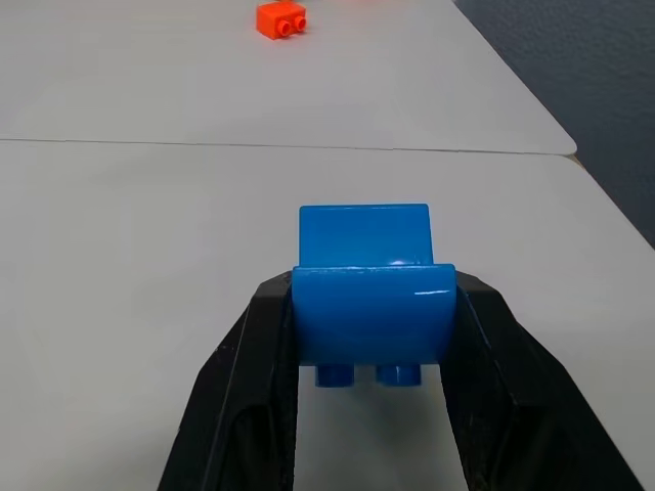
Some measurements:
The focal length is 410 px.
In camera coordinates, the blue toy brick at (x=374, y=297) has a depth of 7.7 cm.
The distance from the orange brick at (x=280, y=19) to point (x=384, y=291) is 30.7 cm.
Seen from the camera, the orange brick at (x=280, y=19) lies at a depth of 31.5 cm.
